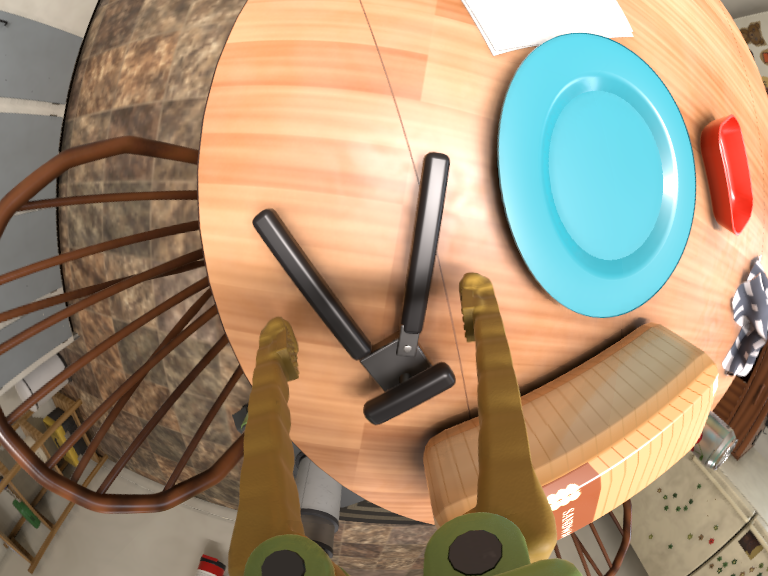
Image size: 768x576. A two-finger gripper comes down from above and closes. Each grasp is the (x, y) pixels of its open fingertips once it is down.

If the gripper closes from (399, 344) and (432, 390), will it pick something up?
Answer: Yes

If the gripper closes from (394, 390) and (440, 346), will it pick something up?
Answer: No

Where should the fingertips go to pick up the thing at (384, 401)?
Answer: [[361, 400], [452, 348]]

